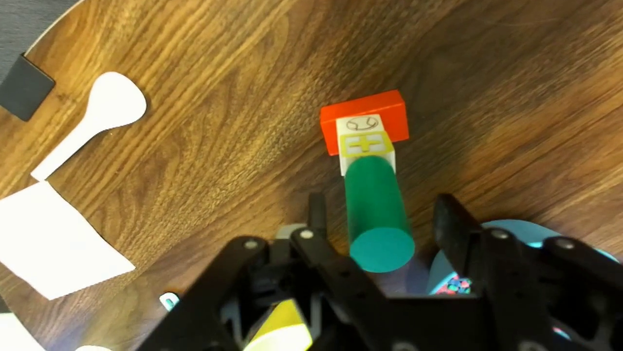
To fit around the green cylinder plush block, the fingers should spread 27 millimeters.
From the viewpoint of this photo, the white spoon at pixel <118, 104> is 268 millimeters away.
The distance from the camera to the green cylinder plush block is 150 millimeters.
